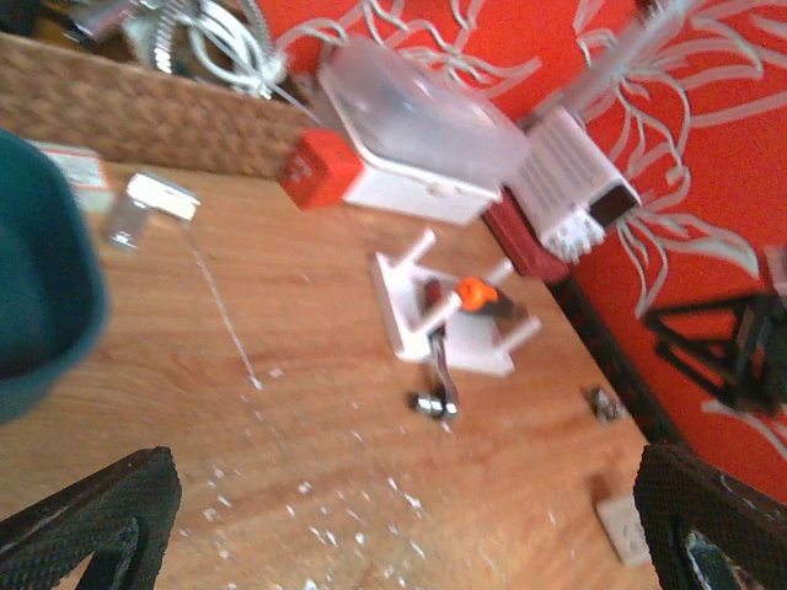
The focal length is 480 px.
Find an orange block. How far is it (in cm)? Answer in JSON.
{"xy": [324, 166], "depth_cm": 46.0}
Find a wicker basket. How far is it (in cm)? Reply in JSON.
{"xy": [132, 113], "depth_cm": 34.1}
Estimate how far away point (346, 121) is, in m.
0.513
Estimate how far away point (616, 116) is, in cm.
78.9
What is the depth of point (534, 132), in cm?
79.2
